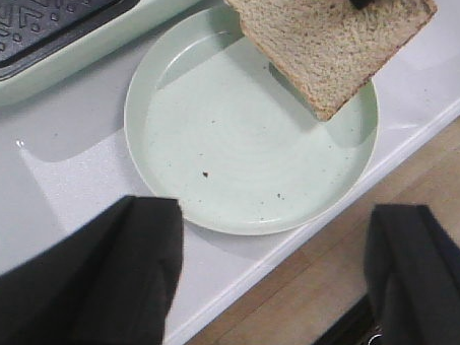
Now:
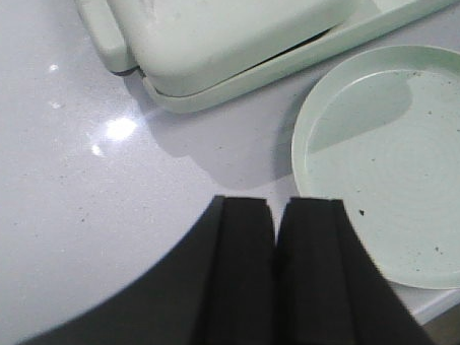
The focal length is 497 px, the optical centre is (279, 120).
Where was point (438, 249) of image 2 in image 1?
[279, 195]
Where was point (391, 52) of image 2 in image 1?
[219, 13]
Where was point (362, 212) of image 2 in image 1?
[205, 174]
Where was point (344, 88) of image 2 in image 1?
[179, 55]
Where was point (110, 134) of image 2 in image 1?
out of view
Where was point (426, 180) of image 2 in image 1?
[265, 132]
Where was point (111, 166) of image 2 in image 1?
out of view
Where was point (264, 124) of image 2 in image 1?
[101, 103]
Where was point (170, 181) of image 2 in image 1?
[4, 177]
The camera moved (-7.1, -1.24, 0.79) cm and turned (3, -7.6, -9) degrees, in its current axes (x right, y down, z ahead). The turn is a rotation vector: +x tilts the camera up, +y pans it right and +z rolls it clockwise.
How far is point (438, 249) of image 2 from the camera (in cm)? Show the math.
Match in image 1: (279, 195)
Lens distortion: small
Corrected for the turn = (279, 195) rotated by (-3, 7.6, 9) degrees = (331, 227)
Shift in x = 331 - 438 = -107 px
Pixels from centre = 331 - 279 = 52 px
Depth = (focal length * move right - pixels from centre * move ahead) / shift = (497 * (-7.1) - 52 * 0.79) / (-107) = (-3528.7 - 41.08) / (-107) = -3569.78 / (-107) = 33.4 cm
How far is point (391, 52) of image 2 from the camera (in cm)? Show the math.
Match in image 1: (219, 13)
Lens distortion: small
Corrected for the turn = (219, 13) rotated by (-3, 7.6, 9) degrees = (300, 38)
Shift in x = 300 - 391 = -91 px
Pixels from centre = 300 - 279 = 21 px
Depth = (focal length * move right - pixels from centre * move ahead) / shift = (497 * (-7.1) - 21 * 0.79) / (-91) = (-3528.7 - 16.59) / (-91) = -3545.29 / (-91) = 39.0 cm
